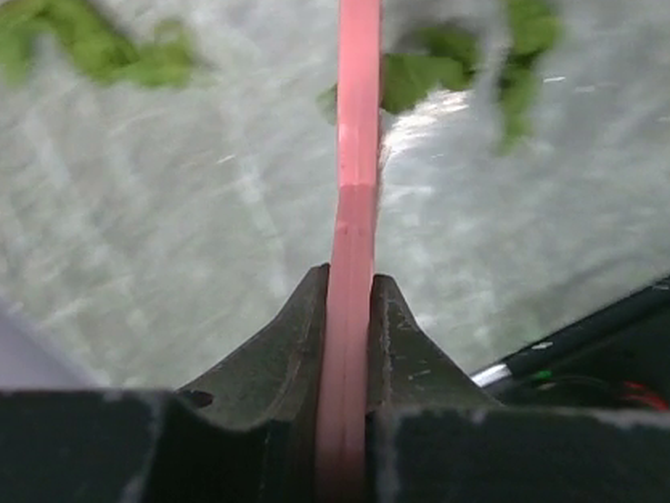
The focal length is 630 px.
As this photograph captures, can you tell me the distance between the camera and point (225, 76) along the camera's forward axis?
0.311 metres

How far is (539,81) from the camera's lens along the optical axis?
0.943ft

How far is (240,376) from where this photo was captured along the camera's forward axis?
0.280 feet

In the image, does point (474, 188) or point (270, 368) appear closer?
point (270, 368)

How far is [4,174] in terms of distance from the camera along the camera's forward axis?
36.2 cm

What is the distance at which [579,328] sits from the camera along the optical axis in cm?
35.8

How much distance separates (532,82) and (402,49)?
63mm

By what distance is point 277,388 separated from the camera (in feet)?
0.266

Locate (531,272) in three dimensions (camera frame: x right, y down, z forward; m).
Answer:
(0.109, 0.012, 0.343)

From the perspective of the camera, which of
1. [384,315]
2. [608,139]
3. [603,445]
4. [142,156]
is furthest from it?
[142,156]

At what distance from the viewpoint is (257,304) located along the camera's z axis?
0.384 meters

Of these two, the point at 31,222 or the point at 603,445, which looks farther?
the point at 31,222

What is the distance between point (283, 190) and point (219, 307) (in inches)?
3.67

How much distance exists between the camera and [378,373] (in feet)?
0.285

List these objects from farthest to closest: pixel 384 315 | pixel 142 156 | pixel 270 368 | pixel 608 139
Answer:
pixel 142 156, pixel 608 139, pixel 384 315, pixel 270 368

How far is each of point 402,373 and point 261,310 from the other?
12.01 inches

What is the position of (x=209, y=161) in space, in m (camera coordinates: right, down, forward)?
(-0.066, -0.048, 0.338)

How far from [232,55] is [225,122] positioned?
36 mm

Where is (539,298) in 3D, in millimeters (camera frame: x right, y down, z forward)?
(116, 26, 351)

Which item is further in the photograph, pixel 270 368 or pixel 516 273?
pixel 516 273

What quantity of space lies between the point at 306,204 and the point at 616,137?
0.163 metres

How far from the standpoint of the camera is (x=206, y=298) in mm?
387

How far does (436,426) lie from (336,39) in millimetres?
280
